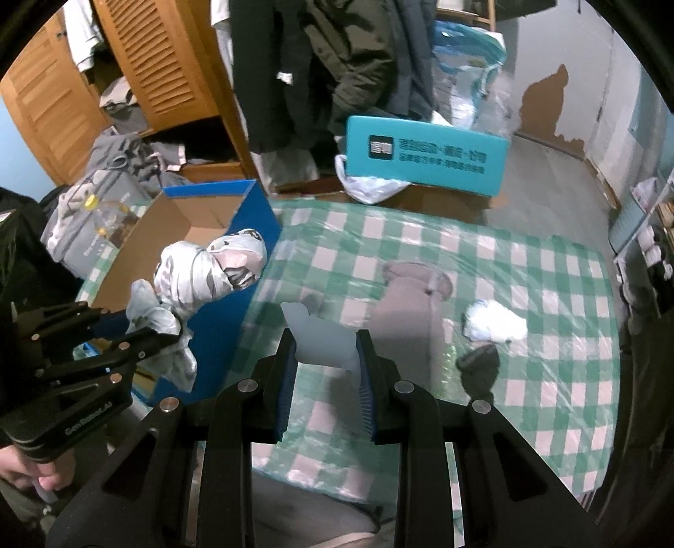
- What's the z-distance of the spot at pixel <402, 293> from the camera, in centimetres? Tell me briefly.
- Looks like 28.6cm.
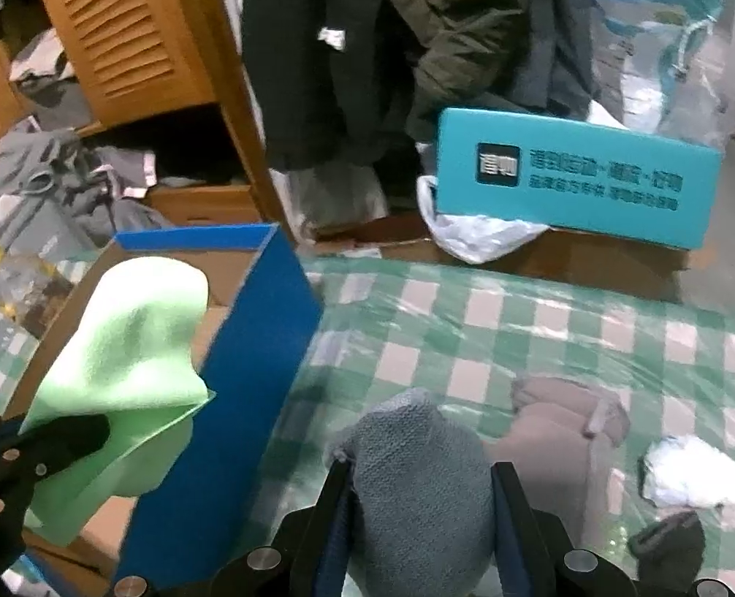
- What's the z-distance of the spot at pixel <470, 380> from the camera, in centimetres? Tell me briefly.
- Looks like 35.0cm.
